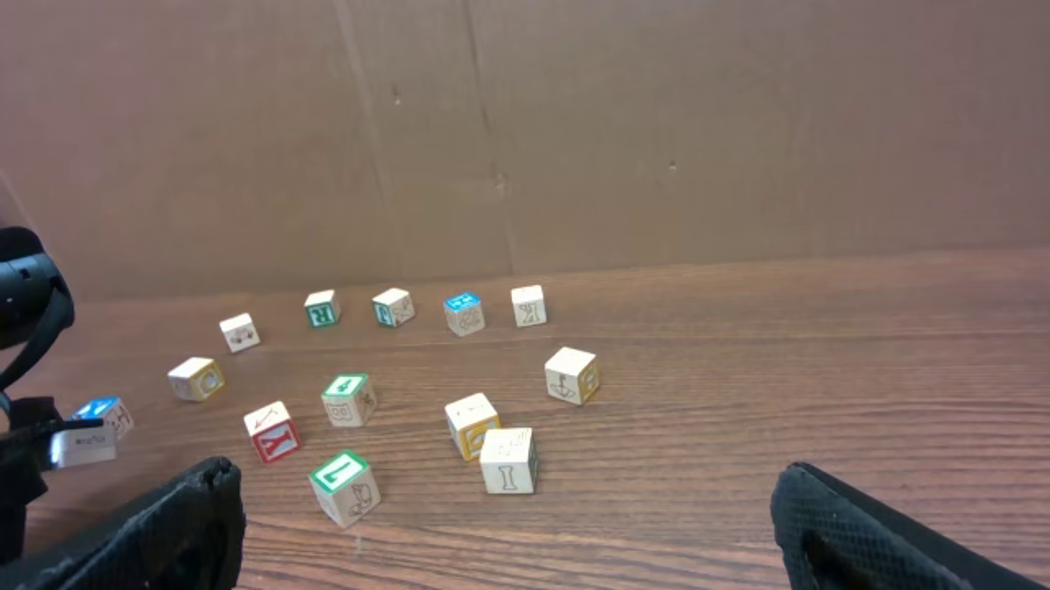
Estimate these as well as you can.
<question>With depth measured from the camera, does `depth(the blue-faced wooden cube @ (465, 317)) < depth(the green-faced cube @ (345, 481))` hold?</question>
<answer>no</answer>
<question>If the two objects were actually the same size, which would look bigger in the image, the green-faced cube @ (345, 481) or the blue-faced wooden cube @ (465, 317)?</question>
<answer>the green-faced cube</answer>
